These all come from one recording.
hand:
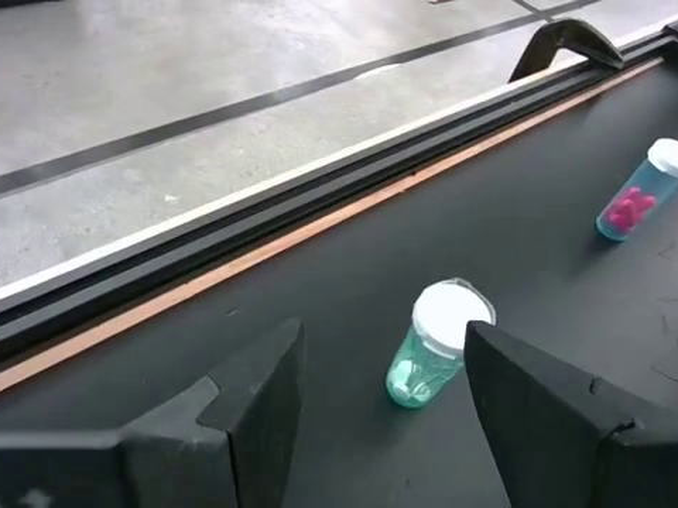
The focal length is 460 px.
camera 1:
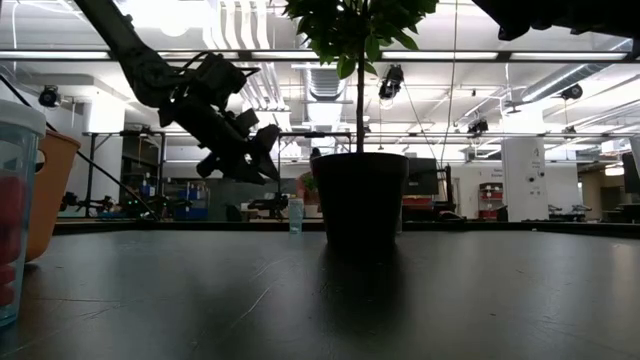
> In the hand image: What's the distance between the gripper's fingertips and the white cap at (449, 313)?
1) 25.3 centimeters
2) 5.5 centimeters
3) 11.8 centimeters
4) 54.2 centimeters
2
